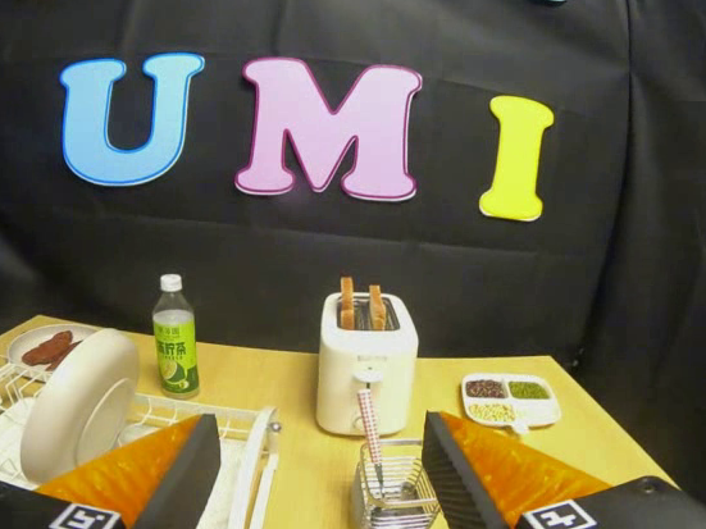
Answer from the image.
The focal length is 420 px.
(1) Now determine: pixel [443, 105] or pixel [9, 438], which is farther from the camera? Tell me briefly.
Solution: I'd go with pixel [443, 105].
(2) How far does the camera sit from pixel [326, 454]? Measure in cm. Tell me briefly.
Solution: Somewhere near 48.2cm.
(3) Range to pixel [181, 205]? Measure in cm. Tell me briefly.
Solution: Pixel [181, 205] sits about 76.3cm away.
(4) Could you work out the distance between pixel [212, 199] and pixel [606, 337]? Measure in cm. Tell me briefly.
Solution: Roughly 99.2cm in a straight line.
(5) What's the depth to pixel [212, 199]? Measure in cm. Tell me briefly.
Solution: 76.8cm, roughly.
